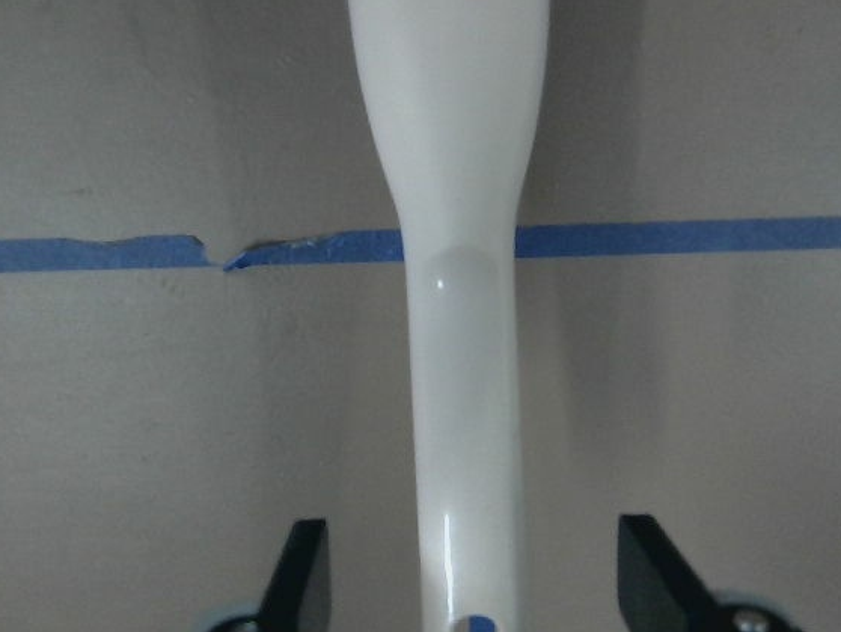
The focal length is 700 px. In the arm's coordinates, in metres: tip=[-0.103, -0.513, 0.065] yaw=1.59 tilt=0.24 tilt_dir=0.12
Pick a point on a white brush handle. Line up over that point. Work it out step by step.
White brush handle: at (448, 9)
Spot straight below the gripper: (471, 551)
Error right in the picture ≈ -0.004 m
Error up in the picture ≈ 0.115 m
Picture right, in the arm's axes = (cos(yaw), sin(yaw)) = (cos(1.59), sin(1.59)) = (-0.019, 1.000)
Picture up, in the arm's axes = (-sin(yaw), cos(yaw)) = (-1.000, -0.019)
Move = error right · picture right + error up · picture up = -0.004 · (-0.019, 1.000) + 0.115 · (-1.000, -0.019) = (-0.115, -0.006) m
New position = tip + move = (-0.103, -0.513) + (-0.115, -0.006) = (-0.218, -0.519) m
Distance to move = √((-0.115)² + (-0.006)²) = 0.115 m
Lined up to begin with (within 0.02 m)? 0.115 ≥ 0.02, so no
